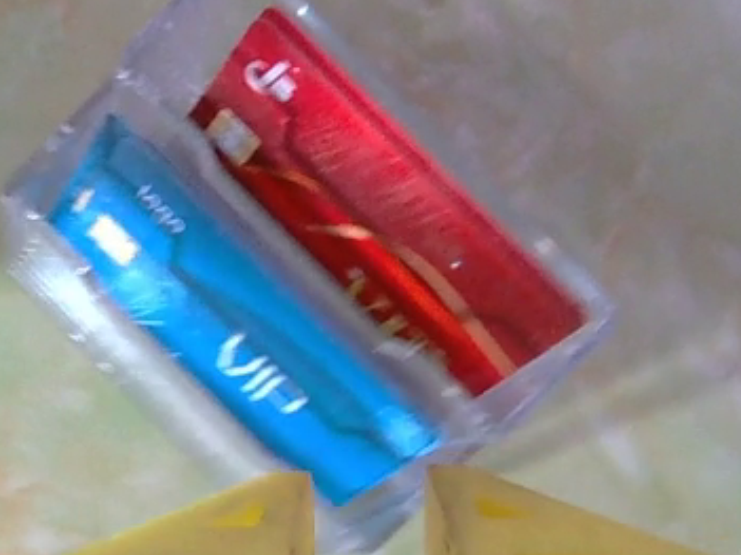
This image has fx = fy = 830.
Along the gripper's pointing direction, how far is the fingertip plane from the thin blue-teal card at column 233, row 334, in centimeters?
7.6 centimeters

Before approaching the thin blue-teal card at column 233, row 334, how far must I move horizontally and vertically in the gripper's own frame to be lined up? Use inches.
1.1 inches to the left / 1.2 inches down

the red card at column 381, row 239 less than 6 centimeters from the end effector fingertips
No

